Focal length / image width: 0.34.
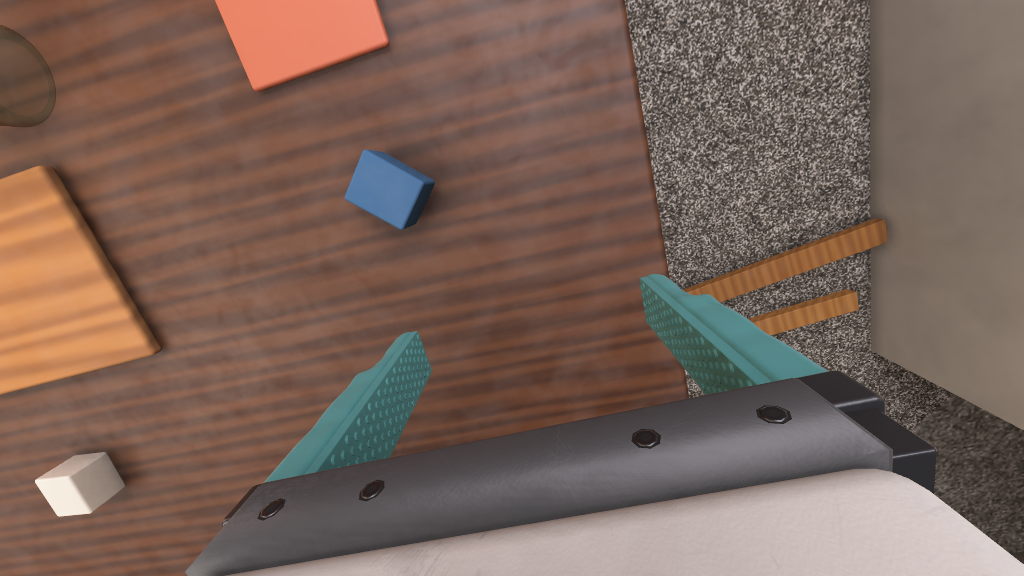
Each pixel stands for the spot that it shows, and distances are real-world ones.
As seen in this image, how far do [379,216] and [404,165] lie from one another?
57 mm

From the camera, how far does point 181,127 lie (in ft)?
1.21

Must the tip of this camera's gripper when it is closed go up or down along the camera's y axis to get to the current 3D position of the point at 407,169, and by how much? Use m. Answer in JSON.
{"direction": "up", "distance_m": 0.129}

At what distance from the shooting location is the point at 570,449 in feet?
0.21

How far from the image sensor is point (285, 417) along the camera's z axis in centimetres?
46.7

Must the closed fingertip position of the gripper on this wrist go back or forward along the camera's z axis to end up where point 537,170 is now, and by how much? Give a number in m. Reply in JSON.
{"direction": "forward", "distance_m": 0.180}

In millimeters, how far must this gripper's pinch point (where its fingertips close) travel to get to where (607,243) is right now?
227

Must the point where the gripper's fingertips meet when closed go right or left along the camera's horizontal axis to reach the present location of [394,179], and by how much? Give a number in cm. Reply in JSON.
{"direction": "left", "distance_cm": 11.4}

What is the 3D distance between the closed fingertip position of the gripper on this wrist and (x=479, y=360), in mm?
258

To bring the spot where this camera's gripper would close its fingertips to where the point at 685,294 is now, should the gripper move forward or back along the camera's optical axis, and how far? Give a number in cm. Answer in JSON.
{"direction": "back", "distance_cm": 4.3}

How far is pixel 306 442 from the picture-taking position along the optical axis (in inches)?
4.38

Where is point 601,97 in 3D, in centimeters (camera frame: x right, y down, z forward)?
(8.3, -17.6, 34.3)

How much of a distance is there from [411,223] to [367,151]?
74 mm

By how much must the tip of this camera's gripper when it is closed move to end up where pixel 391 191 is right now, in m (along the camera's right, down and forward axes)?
(-0.117, -0.106, 0.149)

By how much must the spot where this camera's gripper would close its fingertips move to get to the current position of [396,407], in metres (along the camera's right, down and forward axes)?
(-0.055, 0.028, -0.037)

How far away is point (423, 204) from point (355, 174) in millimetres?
67

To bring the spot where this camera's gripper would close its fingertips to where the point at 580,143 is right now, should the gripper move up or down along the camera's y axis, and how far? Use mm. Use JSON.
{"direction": "up", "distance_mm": 158}

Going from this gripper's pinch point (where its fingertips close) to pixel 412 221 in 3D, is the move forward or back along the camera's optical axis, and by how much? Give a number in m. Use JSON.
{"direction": "forward", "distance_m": 0.178}

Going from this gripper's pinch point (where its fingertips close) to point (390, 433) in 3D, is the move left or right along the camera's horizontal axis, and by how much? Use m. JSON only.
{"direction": "left", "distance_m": 0.054}

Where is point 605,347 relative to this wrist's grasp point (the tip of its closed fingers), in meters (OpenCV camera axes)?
(0.096, 0.048, 0.233)
